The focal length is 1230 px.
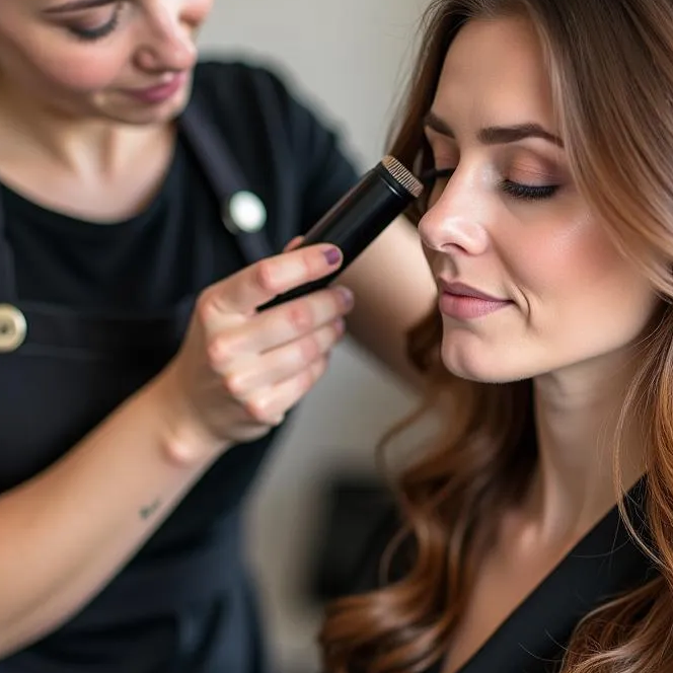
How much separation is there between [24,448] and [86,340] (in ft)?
0.37

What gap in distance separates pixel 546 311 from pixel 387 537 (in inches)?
18.4

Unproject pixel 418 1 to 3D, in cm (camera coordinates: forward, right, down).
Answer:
(271, 18, -74)

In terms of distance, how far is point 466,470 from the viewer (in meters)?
1.15

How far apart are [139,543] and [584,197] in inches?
19.1

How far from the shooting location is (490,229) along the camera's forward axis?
88cm

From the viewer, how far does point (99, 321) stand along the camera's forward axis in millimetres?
1125

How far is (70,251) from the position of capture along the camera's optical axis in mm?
1136

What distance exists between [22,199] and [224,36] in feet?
5.39

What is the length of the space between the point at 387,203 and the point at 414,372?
12.9 inches

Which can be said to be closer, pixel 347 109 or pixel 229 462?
pixel 229 462

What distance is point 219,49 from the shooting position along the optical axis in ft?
8.81

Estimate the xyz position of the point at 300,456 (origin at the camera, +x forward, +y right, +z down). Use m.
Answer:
(2.86, -0.08, 0.28)

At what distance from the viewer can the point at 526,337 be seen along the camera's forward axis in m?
0.89

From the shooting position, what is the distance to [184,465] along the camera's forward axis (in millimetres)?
1007

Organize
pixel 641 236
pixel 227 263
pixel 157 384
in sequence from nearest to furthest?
pixel 641 236
pixel 157 384
pixel 227 263

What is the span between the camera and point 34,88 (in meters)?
1.05

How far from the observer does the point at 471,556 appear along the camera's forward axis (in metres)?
1.13

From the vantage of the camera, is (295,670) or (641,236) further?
(295,670)

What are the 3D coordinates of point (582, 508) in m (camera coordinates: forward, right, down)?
(1.03, 0.21, 0.14)

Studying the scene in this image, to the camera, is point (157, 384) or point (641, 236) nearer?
point (641, 236)

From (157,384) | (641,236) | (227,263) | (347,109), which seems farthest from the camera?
(347,109)

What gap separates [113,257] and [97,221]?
4cm
